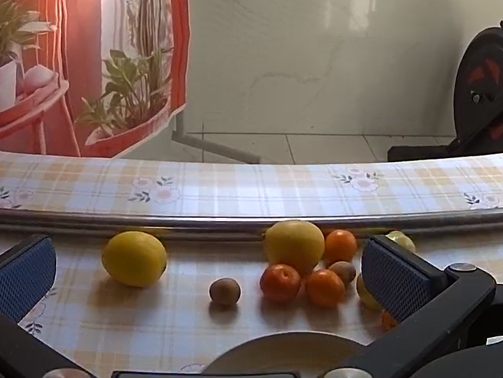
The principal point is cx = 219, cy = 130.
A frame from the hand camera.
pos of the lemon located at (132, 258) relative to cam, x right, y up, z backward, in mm (-69, -122, -430)
